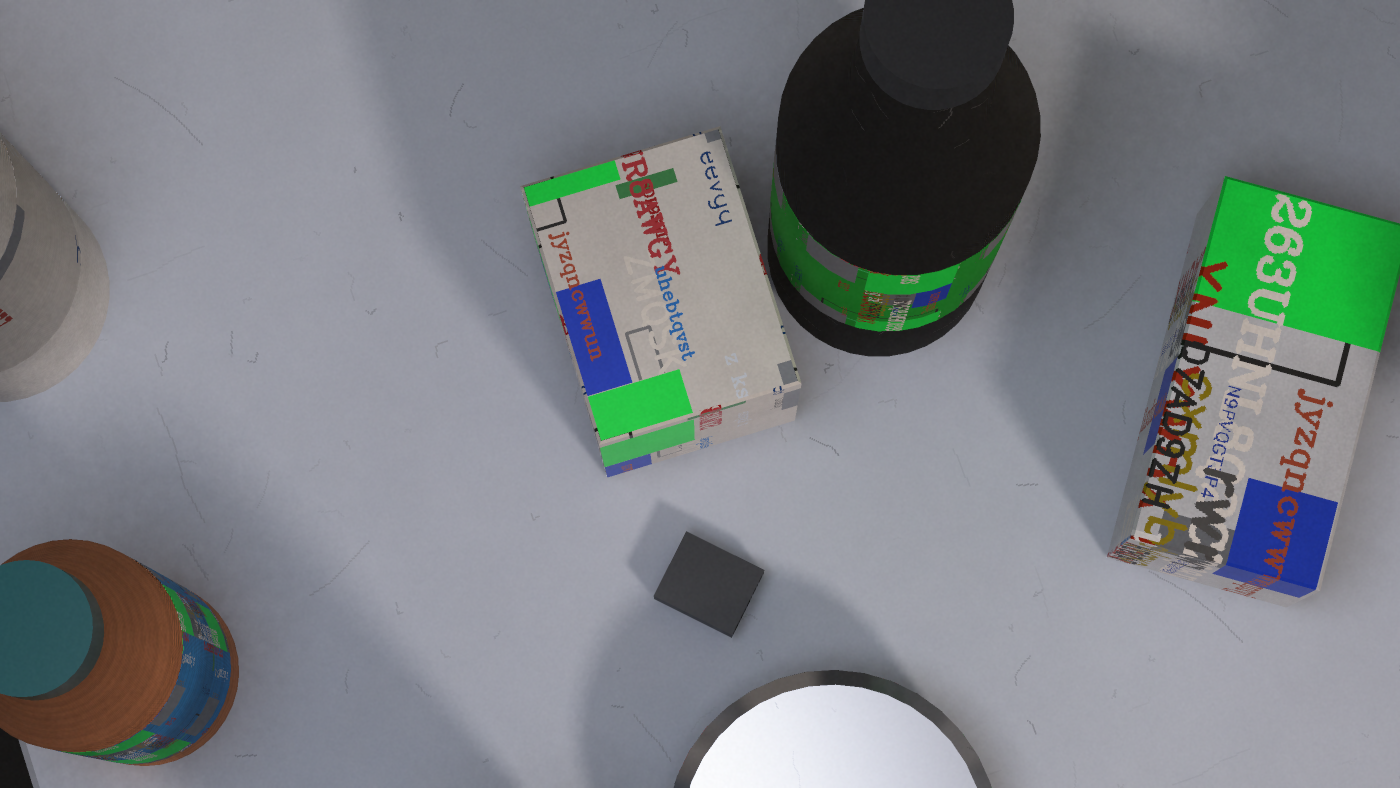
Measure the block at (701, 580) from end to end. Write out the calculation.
True span ≈ 2.3 cm
Opposite edges: (669, 564), (747, 603)
Apparent span = √((747 − 669)² + (603 − 564)²) = 87 px
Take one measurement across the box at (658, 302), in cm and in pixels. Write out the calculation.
True span ≈ 5.3 cm
Opposite edges: (563, 332), (765, 270)
Apparent span = √((765 − 563)² + (332 − 270)²) = 211 px
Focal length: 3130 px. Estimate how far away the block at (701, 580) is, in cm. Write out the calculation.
Depth = focal length × true span ÷ apparent span = 3130 × 2.3 ÷ 87 = 82.7 cm
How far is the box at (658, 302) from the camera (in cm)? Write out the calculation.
Depth = focal length × true span ÷ apparent span = 3130 × 5.3 ÷ 211 = 78.6 cm
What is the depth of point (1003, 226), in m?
0.728
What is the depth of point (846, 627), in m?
0.833
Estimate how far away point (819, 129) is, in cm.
69.0
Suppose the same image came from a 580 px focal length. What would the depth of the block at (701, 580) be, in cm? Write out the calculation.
Depth = focal length × true span ÷ apparent span = 580 × 2.3 ÷ 87 = 15.3 cm
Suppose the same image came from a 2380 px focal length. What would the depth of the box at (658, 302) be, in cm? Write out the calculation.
Depth = focal length × true span ÷ apparent span = 2380 × 5.3 ÷ 211 = 59.8 cm
